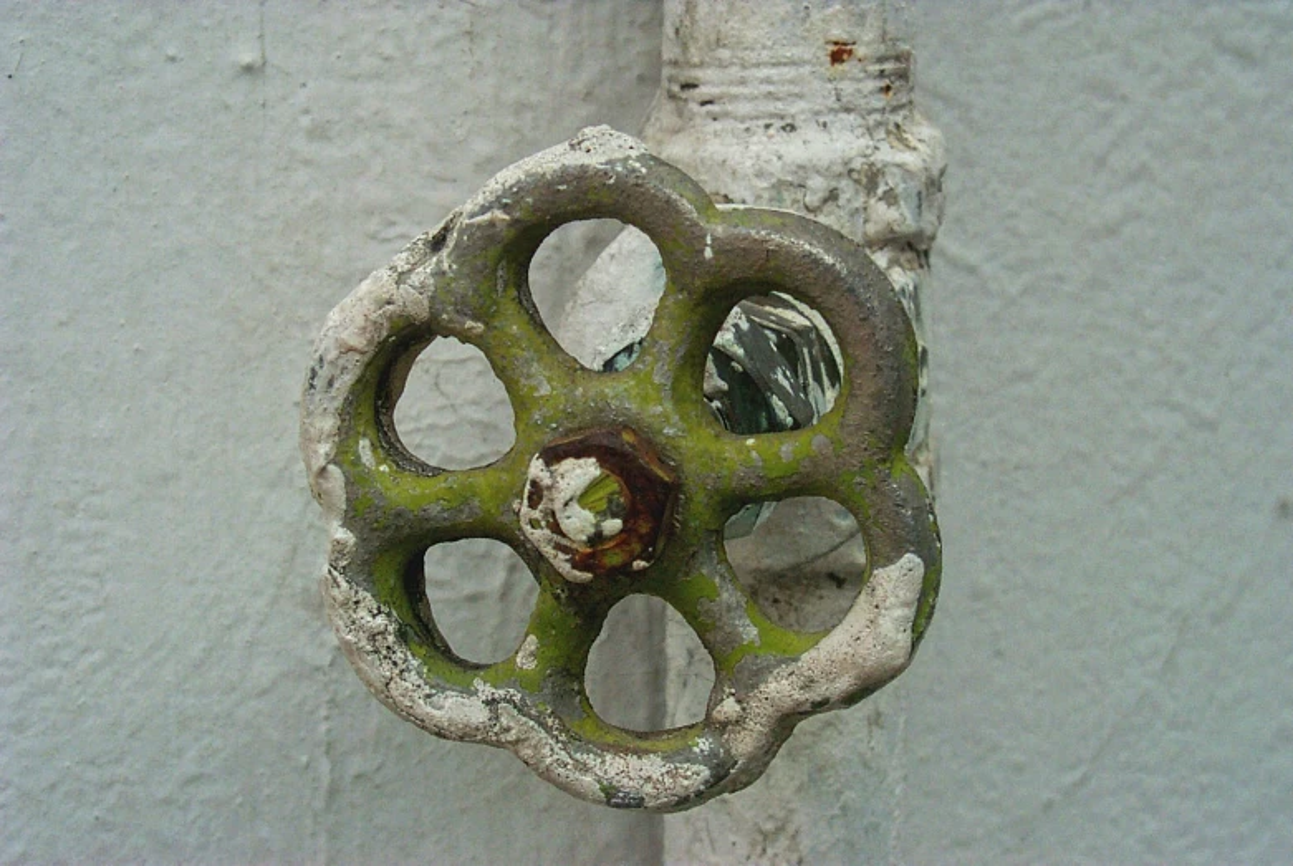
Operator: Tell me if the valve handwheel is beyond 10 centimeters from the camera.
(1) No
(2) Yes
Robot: 2
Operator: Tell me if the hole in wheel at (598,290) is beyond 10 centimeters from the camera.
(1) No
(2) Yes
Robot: 2
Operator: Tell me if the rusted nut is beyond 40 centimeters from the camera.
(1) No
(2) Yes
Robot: 1
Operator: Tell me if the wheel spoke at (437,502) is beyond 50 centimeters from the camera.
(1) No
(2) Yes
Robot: 1
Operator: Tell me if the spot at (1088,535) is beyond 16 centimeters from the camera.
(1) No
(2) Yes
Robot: 2
